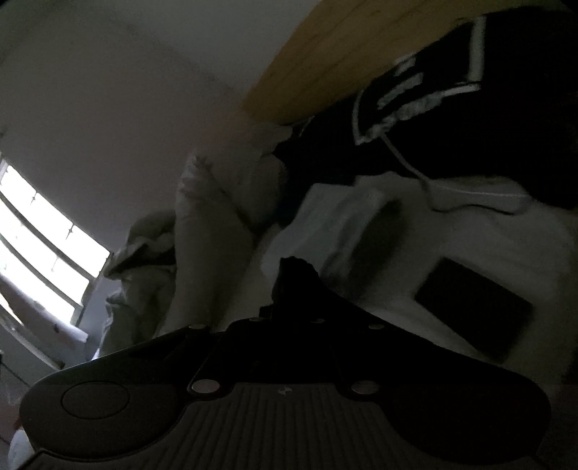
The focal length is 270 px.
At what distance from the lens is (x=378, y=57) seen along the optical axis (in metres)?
0.65

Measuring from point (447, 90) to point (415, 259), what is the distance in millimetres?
269

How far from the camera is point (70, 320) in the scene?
1.19 metres

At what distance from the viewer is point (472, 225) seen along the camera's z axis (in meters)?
0.31

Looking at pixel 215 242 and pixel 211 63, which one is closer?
pixel 215 242

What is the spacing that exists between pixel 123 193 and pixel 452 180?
140.6 centimetres

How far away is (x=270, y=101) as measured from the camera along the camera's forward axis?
3.918 ft

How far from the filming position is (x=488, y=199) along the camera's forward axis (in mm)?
304

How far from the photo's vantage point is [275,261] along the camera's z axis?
56.7 cm

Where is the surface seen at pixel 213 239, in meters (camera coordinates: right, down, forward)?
(-0.226, 0.001, 0.862)

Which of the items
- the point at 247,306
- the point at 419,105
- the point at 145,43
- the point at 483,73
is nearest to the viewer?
the point at 483,73

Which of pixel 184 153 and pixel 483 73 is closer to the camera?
pixel 483 73

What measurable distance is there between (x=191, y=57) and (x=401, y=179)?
1.37 m

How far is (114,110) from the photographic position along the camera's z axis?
45.38 inches

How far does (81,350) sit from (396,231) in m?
1.58

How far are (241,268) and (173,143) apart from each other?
848mm

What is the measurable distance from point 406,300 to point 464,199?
181 millimetres

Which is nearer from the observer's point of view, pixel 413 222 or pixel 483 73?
pixel 483 73

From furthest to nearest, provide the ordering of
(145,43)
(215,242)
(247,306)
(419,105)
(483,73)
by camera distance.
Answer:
1. (145,43)
2. (215,242)
3. (247,306)
4. (419,105)
5. (483,73)

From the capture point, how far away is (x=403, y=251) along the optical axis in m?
0.39

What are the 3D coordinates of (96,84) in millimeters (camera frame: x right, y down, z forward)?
(-1062, -886, 1082)

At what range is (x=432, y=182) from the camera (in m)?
0.42

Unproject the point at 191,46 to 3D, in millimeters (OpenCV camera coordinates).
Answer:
(-487, -1026, 1114)
